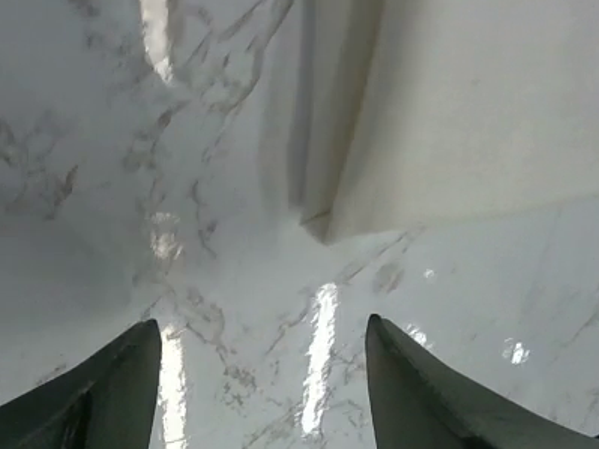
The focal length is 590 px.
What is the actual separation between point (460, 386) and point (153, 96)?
89mm

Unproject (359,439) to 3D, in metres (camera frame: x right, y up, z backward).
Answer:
(0.025, -0.090, -0.242)

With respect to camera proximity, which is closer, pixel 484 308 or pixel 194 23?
pixel 194 23

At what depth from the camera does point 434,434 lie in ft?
0.286

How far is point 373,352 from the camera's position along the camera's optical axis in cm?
13.9

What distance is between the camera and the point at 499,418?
86 mm

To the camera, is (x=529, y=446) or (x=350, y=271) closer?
(x=529, y=446)

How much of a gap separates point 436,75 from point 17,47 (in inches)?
3.72

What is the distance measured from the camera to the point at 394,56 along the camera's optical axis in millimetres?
144

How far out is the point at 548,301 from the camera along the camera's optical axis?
261 mm

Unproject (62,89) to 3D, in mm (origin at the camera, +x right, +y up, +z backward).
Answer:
(-50, 28, -123)

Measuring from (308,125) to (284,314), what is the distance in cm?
6.2

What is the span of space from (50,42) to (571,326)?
0.849 feet

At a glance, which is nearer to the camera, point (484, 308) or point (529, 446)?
point (529, 446)

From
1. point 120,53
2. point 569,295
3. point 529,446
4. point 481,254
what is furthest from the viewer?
point 569,295

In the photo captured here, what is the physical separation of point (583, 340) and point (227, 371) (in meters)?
0.199

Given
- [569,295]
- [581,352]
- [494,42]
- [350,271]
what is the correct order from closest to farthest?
[494,42] → [350,271] → [569,295] → [581,352]

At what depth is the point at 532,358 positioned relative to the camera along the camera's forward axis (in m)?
0.280

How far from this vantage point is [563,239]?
243 millimetres

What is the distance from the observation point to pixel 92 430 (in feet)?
0.295

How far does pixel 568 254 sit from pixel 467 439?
19.7 centimetres

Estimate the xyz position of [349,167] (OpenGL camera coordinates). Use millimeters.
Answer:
(13, 15, -163)

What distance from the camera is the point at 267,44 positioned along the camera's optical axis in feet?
0.463
